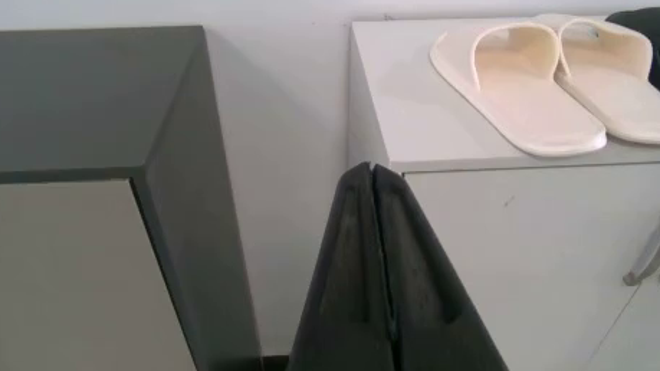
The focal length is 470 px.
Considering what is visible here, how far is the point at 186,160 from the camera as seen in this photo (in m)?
0.431

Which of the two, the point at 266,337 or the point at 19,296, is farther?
the point at 266,337

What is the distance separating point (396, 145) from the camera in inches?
13.61

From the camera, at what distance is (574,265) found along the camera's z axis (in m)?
0.409

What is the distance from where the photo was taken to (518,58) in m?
0.421

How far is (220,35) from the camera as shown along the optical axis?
525mm

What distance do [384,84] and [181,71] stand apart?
0.607 feet

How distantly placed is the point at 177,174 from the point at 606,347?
47.7cm

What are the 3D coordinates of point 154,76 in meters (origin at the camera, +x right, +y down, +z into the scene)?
(-0.157, -0.097, 0.427)

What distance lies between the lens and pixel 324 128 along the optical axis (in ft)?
1.982

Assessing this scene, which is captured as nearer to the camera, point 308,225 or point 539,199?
point 539,199

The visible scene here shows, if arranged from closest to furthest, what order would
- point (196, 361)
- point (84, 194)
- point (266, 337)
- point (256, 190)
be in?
point (84, 194) < point (196, 361) < point (256, 190) < point (266, 337)

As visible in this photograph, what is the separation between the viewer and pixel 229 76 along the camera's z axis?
1.820 ft

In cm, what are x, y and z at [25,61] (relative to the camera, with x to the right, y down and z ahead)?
(-28.8, -11.7, 44.9)

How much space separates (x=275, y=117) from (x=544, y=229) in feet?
1.123

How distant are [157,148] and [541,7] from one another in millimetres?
440

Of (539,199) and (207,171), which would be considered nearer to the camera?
(539,199)

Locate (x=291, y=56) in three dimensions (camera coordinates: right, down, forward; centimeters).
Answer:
(-4.4, -14.6, 54.5)

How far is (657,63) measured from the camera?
41.4 cm

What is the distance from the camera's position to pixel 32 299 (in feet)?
1.302

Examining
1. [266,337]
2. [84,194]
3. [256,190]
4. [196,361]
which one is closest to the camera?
[84,194]

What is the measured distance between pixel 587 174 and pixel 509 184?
0.058 m

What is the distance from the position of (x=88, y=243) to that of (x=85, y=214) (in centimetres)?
3.0
